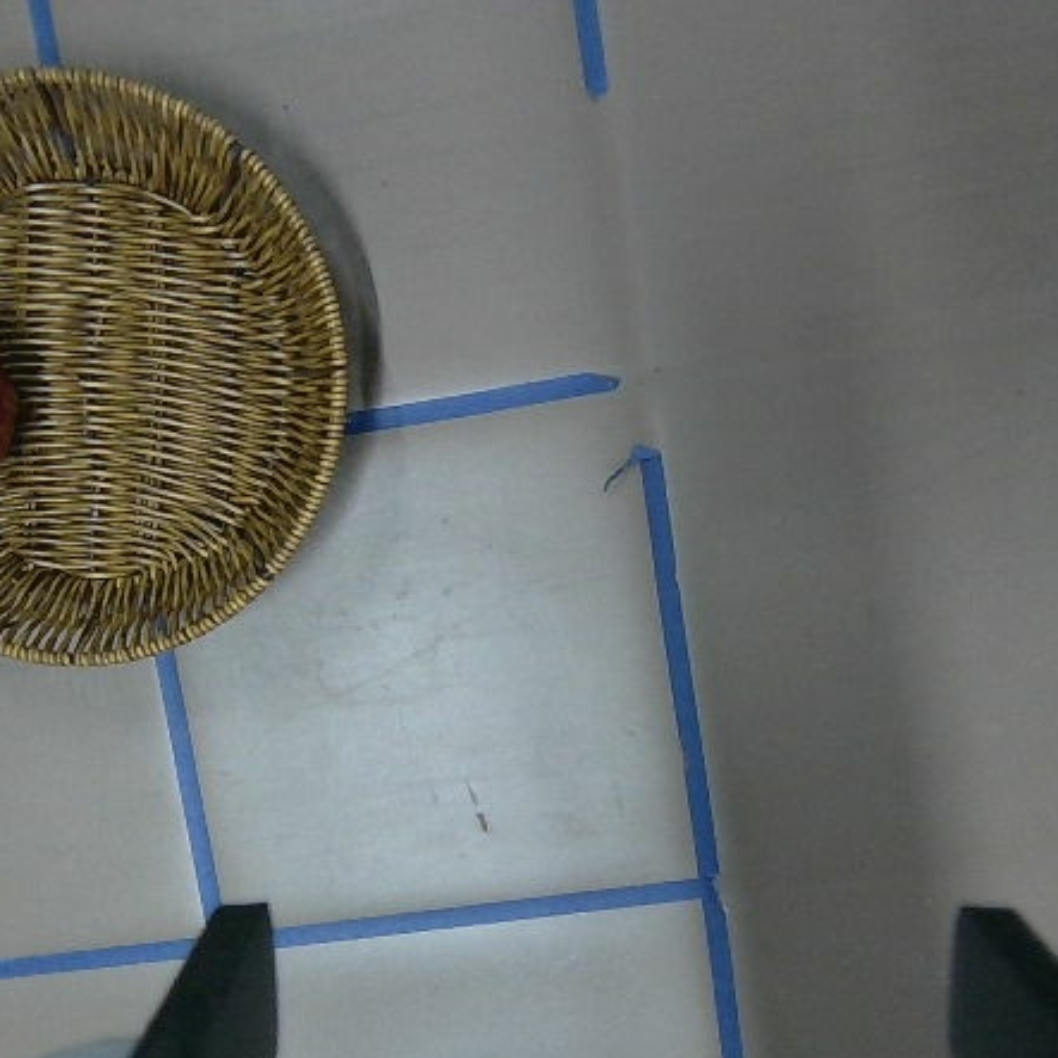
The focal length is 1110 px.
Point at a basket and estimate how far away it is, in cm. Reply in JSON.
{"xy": [137, 359], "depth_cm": 50.3}
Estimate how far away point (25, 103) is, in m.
0.467
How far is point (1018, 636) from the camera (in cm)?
48.8
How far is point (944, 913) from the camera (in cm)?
50.5
